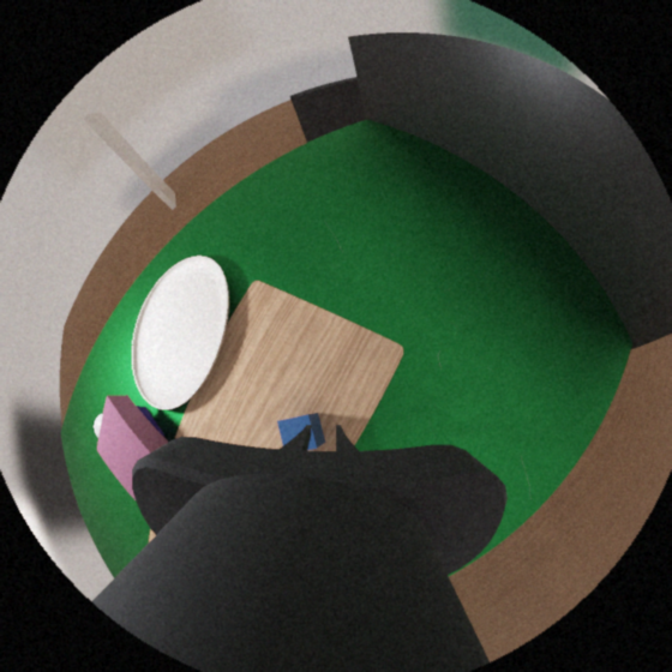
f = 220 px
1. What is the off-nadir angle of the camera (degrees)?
20 deg
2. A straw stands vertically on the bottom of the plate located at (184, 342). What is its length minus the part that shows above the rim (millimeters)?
15 millimetres
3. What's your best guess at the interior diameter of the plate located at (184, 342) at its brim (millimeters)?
244 millimetres
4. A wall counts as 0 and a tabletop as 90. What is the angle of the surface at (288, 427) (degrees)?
90 deg
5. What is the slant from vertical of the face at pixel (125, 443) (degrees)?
77 deg
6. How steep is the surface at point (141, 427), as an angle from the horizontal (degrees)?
90 deg
